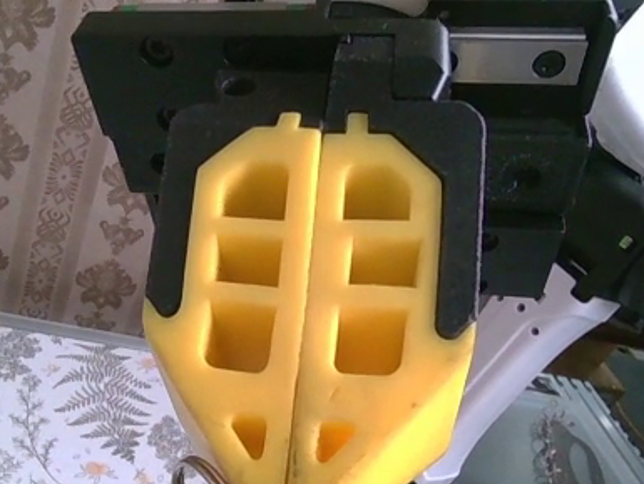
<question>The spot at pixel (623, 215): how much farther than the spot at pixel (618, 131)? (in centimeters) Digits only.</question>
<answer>6.2</answer>
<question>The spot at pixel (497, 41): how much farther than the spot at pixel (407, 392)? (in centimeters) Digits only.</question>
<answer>3.7</answer>
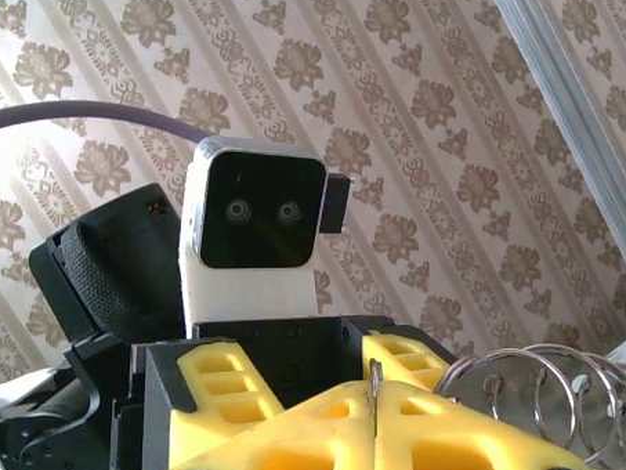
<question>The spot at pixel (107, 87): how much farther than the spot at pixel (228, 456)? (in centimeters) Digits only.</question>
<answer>62.4</answer>
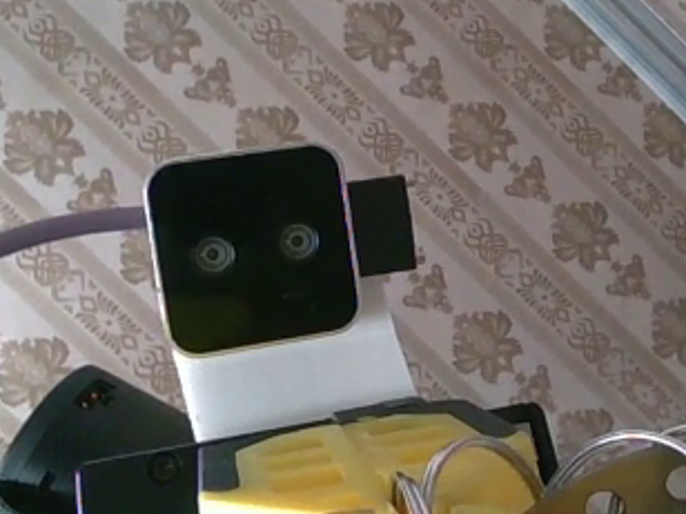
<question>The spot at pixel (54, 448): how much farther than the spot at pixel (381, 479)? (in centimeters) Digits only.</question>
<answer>12.1</answer>
